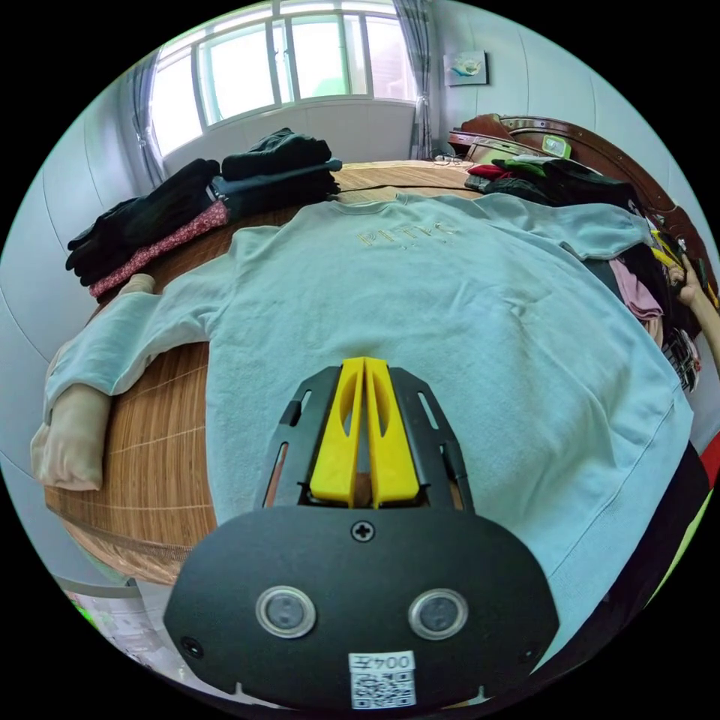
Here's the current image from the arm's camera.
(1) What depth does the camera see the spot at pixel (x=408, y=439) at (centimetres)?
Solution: I'd say 7.8 cm.
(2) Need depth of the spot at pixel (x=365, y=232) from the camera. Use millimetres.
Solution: Its depth is about 376 mm.
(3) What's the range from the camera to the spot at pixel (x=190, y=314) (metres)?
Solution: 0.219 m.
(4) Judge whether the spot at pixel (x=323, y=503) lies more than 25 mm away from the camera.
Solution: Yes.
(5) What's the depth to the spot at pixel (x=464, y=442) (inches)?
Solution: Maybe 6.2 in.
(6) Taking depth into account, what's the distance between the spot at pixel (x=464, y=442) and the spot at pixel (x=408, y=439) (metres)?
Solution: Estimated: 0.110 m.
